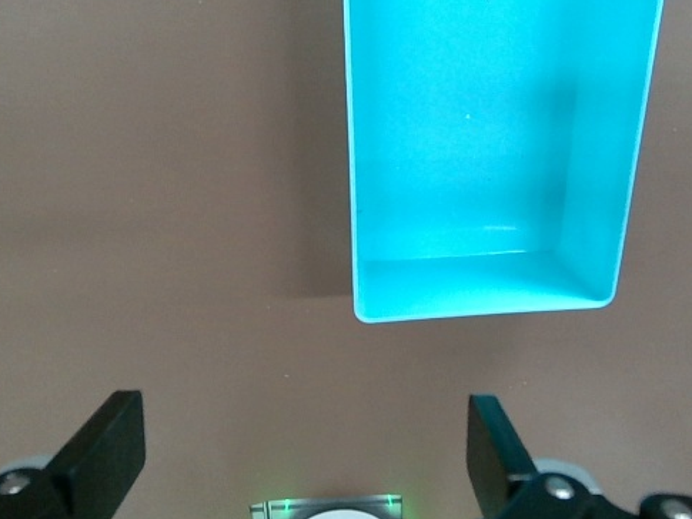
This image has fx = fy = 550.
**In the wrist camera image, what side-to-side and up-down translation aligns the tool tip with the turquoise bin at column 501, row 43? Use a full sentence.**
To point right at the turquoise bin, I need to shift 15.9 centimeters to the right and 17.0 centimeters up.

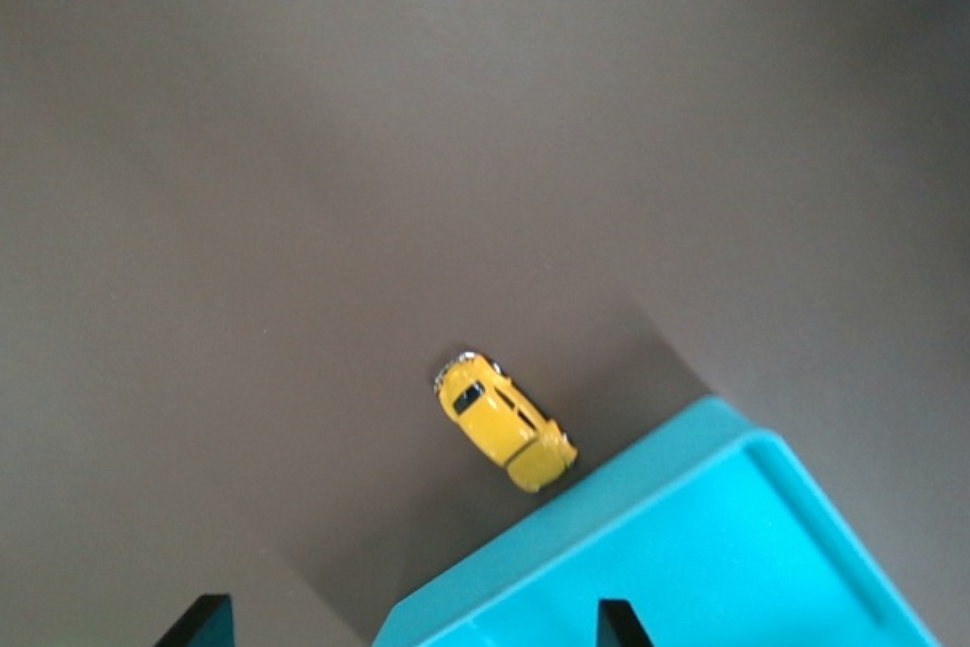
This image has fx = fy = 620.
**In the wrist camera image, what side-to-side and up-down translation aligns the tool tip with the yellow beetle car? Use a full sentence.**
To point right at the yellow beetle car, I need to shift 2.6 centimeters to the right and 2.3 centimeters up.

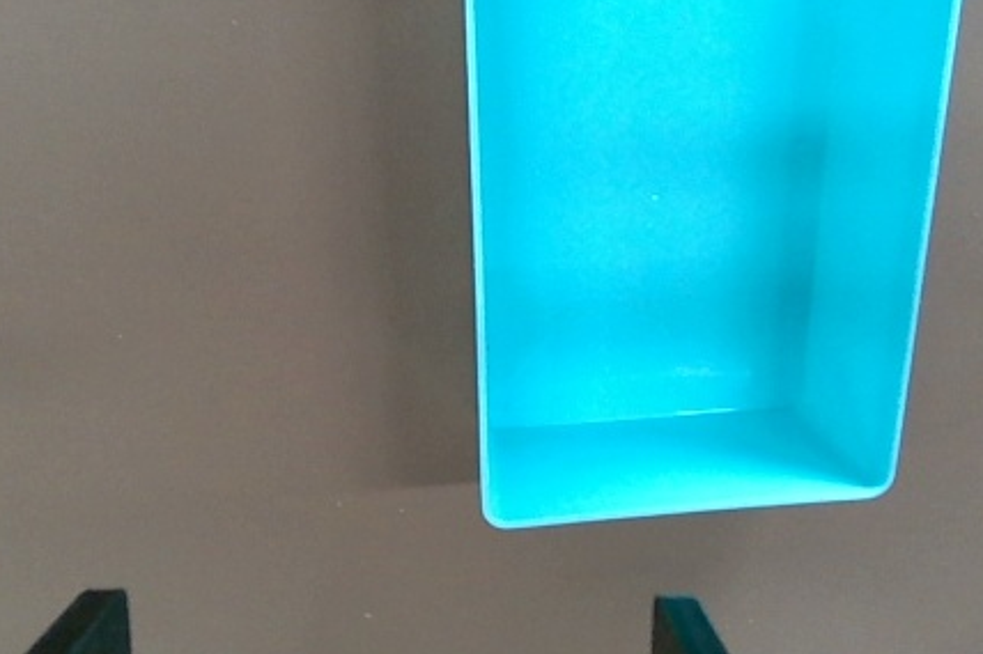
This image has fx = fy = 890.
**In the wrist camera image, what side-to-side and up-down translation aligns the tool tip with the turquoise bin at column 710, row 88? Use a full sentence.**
To point right at the turquoise bin, I need to shift 16.7 centimeters to the right and 13.9 centimeters up.

